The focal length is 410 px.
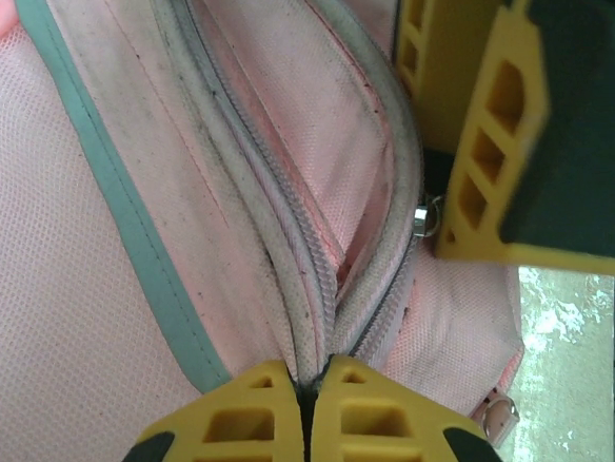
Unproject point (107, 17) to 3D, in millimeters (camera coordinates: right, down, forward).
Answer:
(-67, -72, 137)

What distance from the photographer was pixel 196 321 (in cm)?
11.3

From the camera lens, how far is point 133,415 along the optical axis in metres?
0.113

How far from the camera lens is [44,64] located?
14.3 cm

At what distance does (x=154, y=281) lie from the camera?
12.0 centimetres

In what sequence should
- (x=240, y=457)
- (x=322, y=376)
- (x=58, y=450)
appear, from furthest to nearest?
1. (x=58, y=450)
2. (x=322, y=376)
3. (x=240, y=457)

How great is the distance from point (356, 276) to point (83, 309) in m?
0.082

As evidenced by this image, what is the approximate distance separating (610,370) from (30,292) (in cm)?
23.3

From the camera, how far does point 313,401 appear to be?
0.240 feet

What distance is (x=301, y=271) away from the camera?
0.093 m

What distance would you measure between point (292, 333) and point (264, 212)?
30 millimetres

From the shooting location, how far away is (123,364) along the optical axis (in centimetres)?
11.7

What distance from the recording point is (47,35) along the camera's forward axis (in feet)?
0.462

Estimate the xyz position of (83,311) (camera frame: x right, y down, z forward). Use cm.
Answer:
(-6.6, 2.4, 12.1)

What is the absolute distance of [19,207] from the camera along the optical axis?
129mm

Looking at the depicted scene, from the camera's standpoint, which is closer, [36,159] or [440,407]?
[440,407]

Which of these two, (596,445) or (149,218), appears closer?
(149,218)

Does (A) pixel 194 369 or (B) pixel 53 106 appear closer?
(A) pixel 194 369

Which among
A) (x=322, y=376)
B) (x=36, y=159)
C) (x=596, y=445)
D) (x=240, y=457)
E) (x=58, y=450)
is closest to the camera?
(x=240, y=457)

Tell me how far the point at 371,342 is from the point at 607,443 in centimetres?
14.9

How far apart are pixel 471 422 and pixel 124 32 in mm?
146

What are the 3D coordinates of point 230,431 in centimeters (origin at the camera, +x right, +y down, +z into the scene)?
(-1.4, 3.5, 7.2)

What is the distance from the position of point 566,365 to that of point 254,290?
0.164 meters
